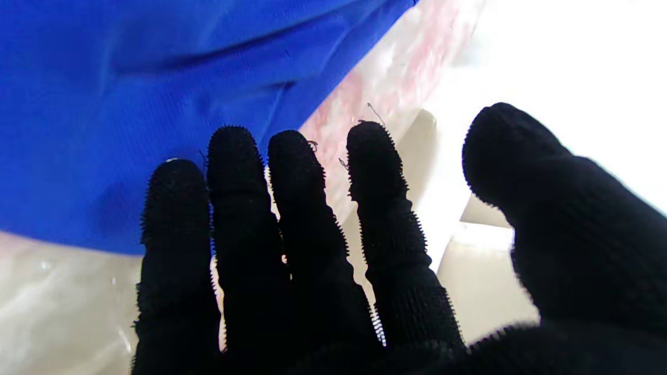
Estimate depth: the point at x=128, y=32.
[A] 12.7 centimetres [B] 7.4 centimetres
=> [A] 12.7 centimetres
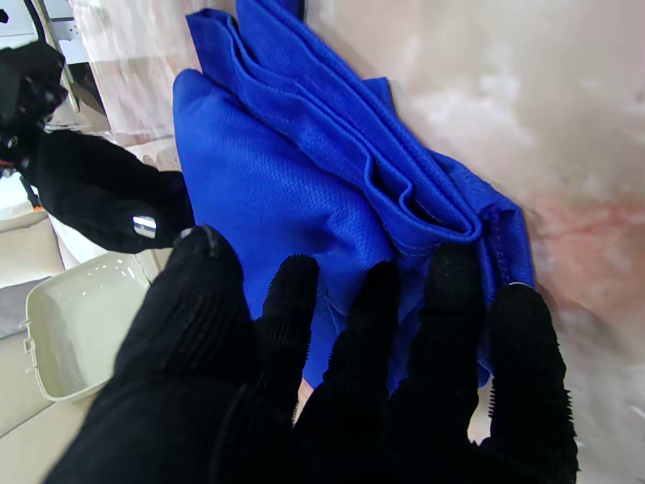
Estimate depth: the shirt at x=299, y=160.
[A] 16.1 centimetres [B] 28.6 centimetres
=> [A] 16.1 centimetres
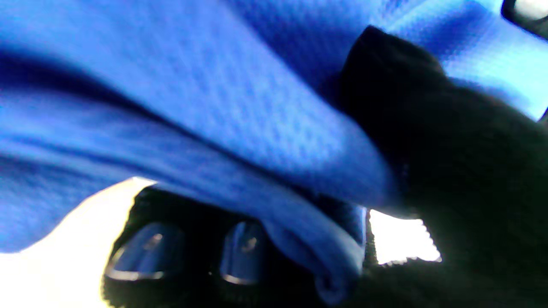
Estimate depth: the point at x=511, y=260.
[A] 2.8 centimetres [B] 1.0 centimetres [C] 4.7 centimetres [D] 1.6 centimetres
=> [C] 4.7 centimetres
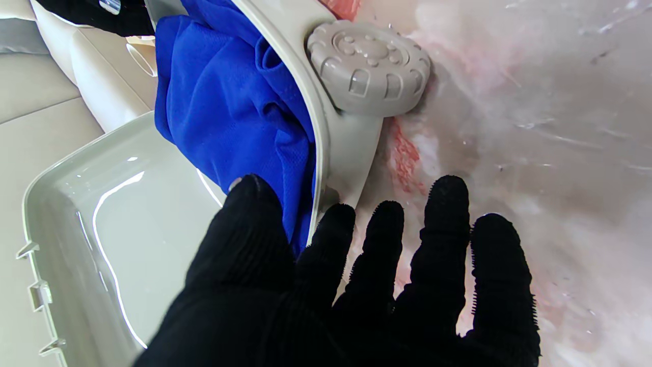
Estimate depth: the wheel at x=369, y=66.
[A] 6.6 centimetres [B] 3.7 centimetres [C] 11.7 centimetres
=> [C] 11.7 centimetres
